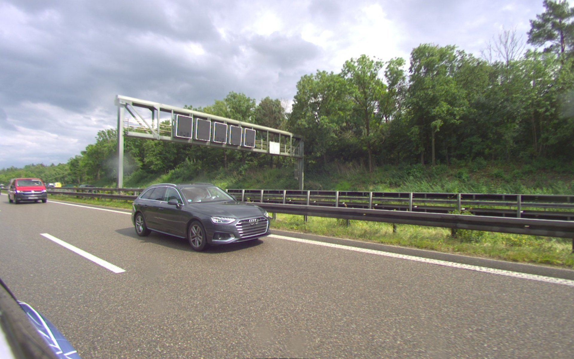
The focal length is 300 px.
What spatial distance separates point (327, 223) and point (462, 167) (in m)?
29.3

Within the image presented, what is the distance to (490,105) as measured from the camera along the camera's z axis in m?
30.6

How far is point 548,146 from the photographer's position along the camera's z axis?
93.4 ft

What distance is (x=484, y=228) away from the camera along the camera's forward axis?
6050mm

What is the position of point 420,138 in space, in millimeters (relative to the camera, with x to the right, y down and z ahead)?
(16337, -4595, 35338)

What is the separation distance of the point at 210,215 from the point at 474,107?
34.1 metres

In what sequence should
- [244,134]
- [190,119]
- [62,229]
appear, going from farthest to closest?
[244,134], [190,119], [62,229]

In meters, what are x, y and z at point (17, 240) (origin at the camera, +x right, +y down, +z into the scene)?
(-6.88, 1.56, 7.73)

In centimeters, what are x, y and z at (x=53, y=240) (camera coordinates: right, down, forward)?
(-604, 157, 786)

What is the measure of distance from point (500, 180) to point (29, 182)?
41.3 meters

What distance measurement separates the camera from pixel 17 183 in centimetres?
2451

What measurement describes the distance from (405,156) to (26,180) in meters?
37.7

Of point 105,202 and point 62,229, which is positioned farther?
point 105,202

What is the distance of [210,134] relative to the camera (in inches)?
1077

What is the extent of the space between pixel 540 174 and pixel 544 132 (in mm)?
8581

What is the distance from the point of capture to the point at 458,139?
116 feet

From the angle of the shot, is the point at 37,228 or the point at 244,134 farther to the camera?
the point at 244,134

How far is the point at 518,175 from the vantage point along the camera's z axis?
27.1m

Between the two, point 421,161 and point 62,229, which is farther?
point 421,161

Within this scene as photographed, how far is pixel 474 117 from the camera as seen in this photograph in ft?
101

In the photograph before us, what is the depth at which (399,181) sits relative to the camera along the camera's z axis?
3329 cm

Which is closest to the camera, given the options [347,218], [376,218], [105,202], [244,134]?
[376,218]

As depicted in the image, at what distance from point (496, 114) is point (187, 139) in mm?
30490
